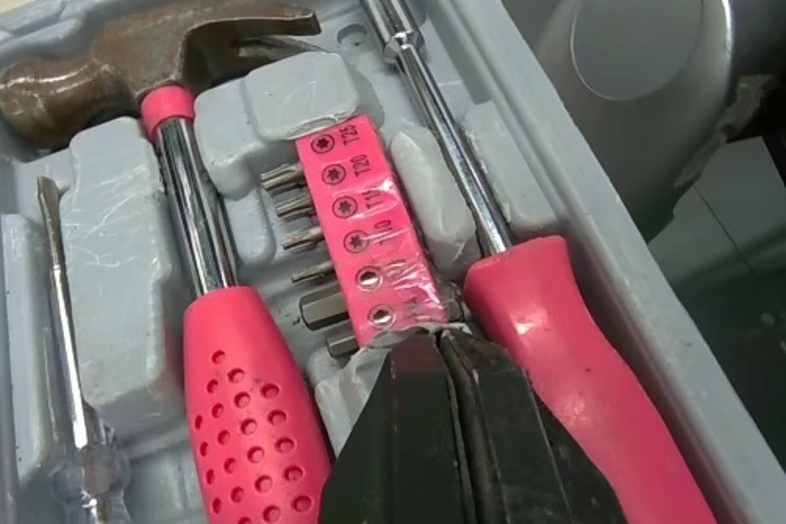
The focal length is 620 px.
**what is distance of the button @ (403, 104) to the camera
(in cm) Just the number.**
Not in the image.

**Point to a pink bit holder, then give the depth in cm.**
(355, 219), 10.8 centimetres

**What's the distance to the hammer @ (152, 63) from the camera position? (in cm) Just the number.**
12.9

